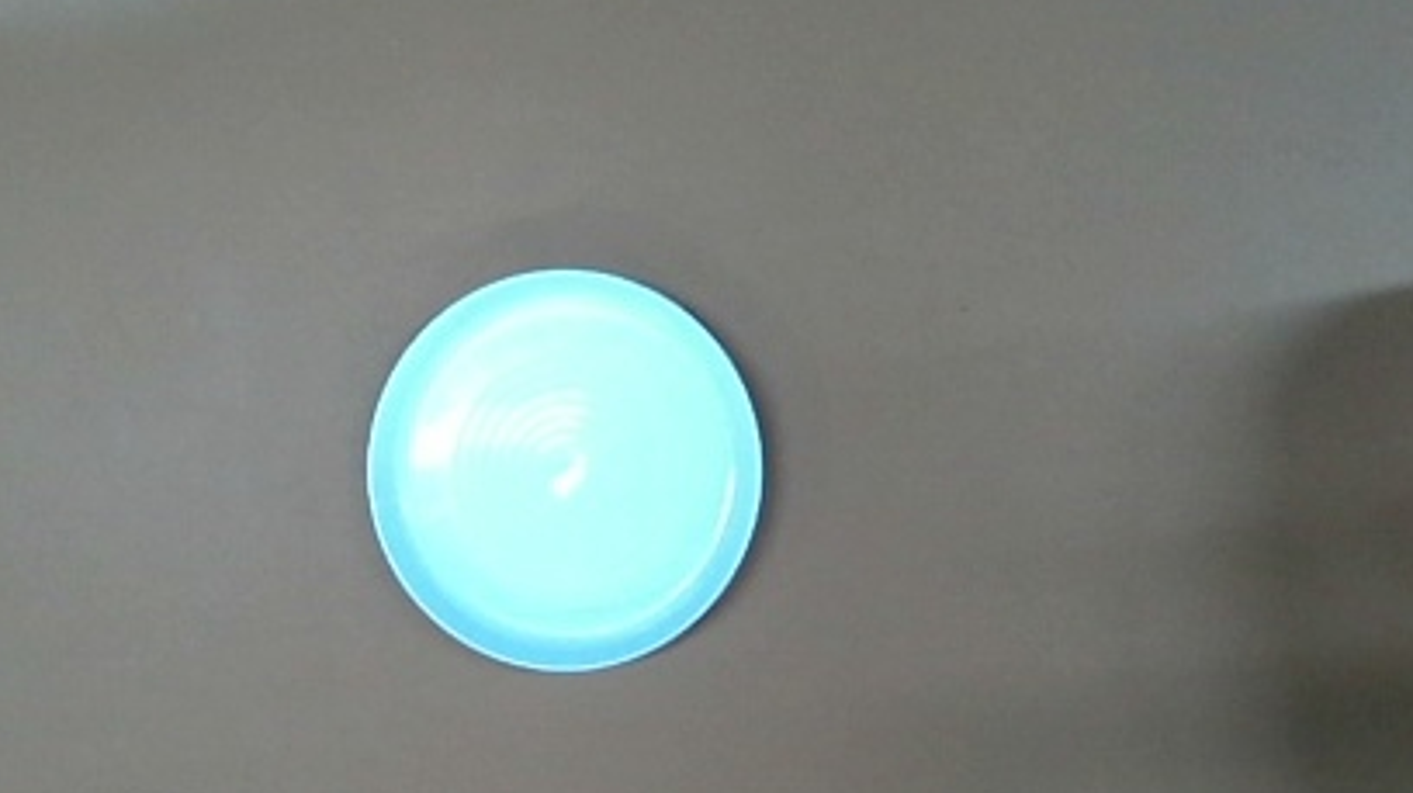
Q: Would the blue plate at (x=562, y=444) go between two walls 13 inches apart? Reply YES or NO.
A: YES.
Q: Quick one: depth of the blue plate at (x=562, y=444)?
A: 24.7 inches.
